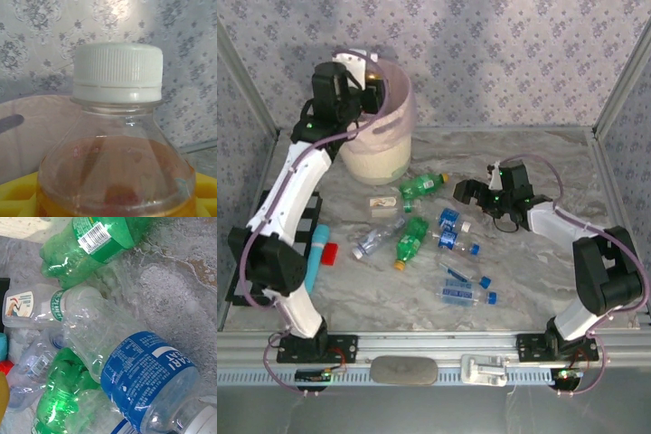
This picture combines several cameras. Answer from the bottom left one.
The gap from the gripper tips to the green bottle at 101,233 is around 151 mm.
